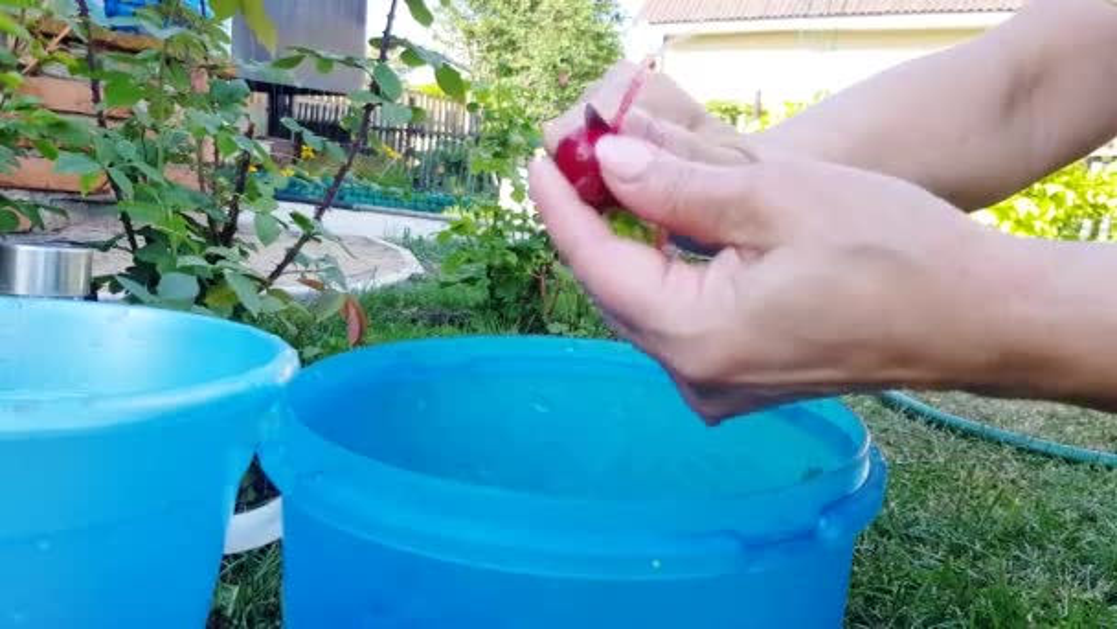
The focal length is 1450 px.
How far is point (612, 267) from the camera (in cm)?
66.1
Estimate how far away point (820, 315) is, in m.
0.638
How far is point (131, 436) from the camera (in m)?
0.643
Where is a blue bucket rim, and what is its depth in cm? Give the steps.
Location: (563, 517)
Edge pixels: (265, 468), (871, 517)
Apparent size = sqrt((871 - 265)**2 + (517 - 468)**2) = 608 px
Physical size ~ 28.0 cm
Depth = focal length * physical size / apparent size = 1450 * 28.0 / 608 = 66.8 cm
